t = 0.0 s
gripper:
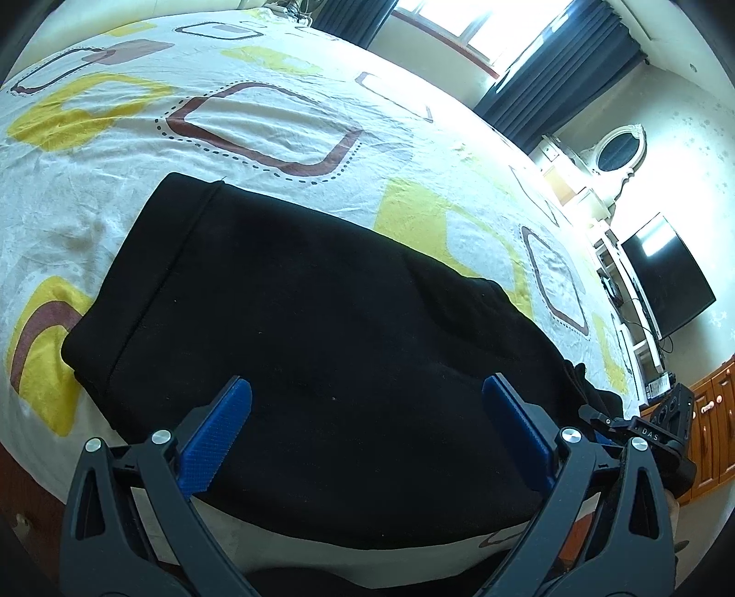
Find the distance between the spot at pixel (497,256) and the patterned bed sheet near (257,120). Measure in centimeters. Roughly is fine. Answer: Approximately 35cm
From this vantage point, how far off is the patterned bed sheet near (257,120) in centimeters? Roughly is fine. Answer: Approximately 26cm
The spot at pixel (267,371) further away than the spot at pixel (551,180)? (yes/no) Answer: No
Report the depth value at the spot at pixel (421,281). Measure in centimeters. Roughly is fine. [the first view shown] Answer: Approximately 21cm
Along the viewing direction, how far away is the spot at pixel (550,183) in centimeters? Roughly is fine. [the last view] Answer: Approximately 213cm
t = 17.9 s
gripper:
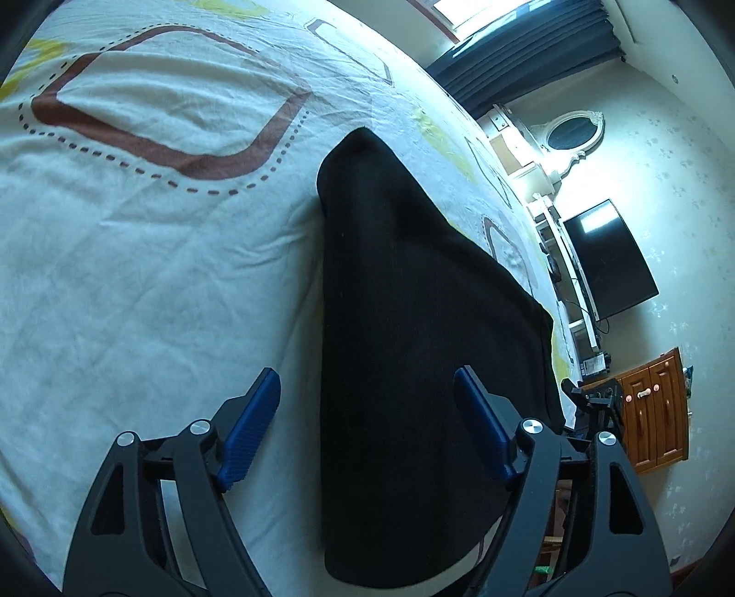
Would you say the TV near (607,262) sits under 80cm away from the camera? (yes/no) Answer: No
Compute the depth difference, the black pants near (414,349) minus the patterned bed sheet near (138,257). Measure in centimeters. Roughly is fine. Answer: Approximately 6cm
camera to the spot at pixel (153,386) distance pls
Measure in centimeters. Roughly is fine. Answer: Approximately 8cm
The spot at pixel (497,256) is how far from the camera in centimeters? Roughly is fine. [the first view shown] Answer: Approximately 35cm
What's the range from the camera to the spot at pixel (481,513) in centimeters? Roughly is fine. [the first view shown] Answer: Approximately 13cm
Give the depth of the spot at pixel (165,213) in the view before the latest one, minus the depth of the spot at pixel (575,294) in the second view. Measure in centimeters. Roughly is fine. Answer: -141cm
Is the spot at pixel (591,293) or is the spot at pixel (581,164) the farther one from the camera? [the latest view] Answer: The spot at pixel (581,164)
